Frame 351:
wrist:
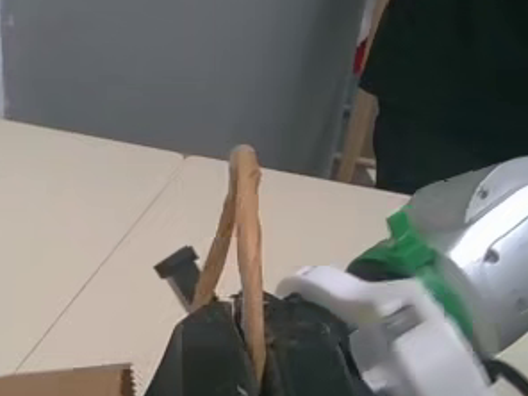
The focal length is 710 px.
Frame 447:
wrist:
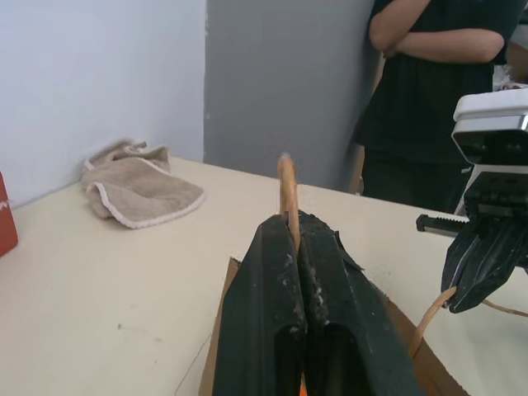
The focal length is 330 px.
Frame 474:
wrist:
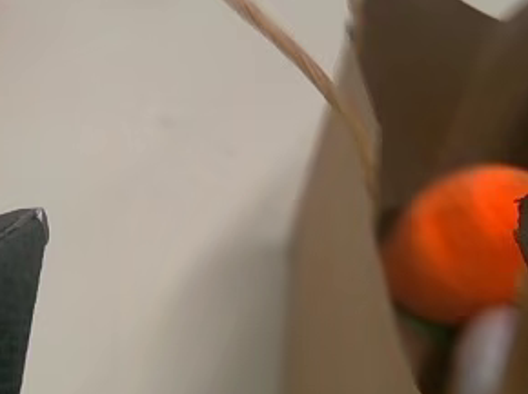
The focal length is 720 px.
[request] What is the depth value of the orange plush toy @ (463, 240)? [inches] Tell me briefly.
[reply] 10.5 in from the camera.
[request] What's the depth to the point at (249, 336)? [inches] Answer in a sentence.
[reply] That's 12.8 in.
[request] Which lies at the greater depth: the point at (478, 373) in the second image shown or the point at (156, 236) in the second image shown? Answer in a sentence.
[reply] The farther one is the point at (156, 236) in the second image shown.
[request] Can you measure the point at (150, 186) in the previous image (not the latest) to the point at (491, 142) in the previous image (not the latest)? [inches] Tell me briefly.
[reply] Somewhere around 22.8 in.
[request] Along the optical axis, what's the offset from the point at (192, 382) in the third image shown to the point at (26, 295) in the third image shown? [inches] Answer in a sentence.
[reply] I'd say -8.3 in.
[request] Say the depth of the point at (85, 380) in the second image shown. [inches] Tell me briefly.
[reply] Looks like 11.6 in.
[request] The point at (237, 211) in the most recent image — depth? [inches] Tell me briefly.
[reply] 15.4 in or so.
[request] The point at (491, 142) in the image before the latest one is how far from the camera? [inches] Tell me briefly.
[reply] Maybe 7.2 in.
